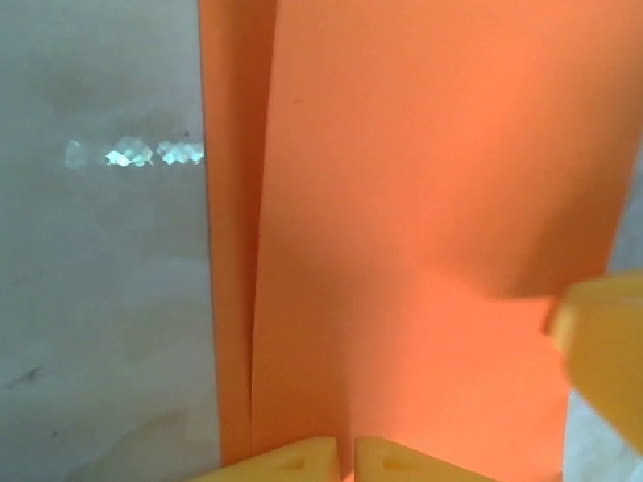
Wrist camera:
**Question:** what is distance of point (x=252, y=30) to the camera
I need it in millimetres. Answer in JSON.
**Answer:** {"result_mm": 68}

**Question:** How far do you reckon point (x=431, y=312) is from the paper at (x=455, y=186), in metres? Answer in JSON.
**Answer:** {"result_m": 0.024}

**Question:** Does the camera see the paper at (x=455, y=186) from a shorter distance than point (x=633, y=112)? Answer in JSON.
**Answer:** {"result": true}

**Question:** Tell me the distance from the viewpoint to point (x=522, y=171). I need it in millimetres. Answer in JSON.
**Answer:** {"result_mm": 107}

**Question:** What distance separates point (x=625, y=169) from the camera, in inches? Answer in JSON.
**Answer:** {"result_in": 5.3}

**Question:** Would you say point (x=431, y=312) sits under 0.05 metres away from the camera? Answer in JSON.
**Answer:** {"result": false}

